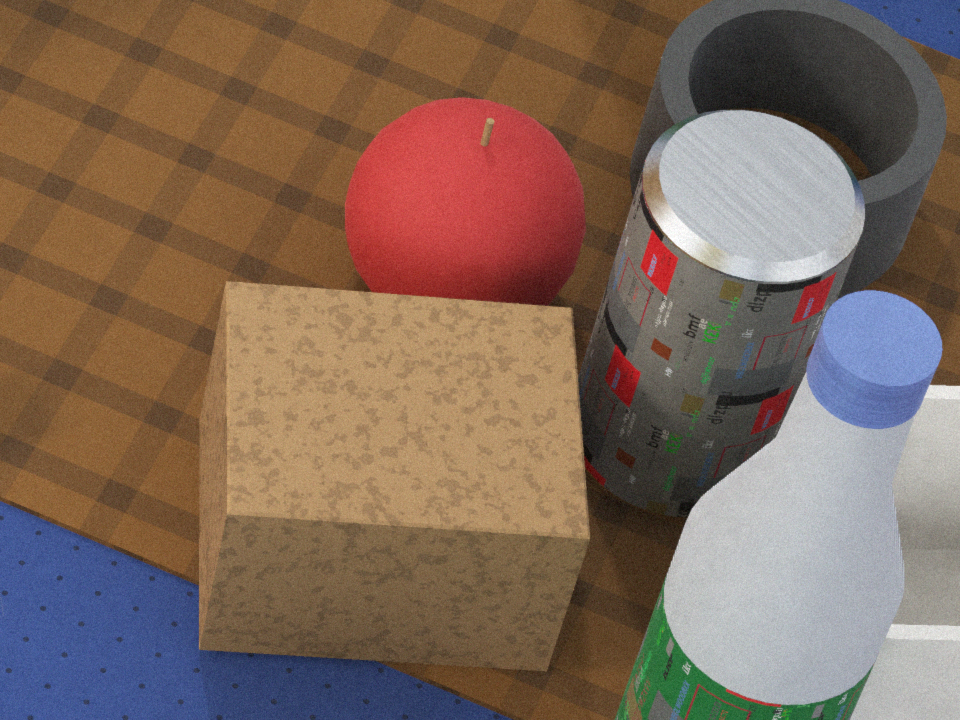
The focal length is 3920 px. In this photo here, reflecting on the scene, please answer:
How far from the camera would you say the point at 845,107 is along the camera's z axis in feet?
4.302

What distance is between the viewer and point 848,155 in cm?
131.8

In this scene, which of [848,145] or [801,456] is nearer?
[801,456]

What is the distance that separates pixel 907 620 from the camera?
3.919ft

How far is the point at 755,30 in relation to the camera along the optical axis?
1.292 meters

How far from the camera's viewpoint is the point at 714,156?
44.78 inches

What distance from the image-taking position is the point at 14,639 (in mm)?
1140

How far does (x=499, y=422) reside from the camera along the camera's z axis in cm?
113.1

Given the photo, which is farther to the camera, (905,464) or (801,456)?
(905,464)

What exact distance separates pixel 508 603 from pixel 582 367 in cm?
10.0

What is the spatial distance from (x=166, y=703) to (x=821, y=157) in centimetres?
24.8

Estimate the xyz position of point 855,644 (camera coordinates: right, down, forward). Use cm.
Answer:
(9.7, 7.3, 101.4)

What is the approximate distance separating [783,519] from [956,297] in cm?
31.0

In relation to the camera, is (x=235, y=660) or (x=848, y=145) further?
(x=848, y=145)

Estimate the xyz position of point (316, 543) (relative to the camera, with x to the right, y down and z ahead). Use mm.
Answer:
(-46, 52, 1107)

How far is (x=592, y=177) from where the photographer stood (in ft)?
4.237

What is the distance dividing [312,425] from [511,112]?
0.147m
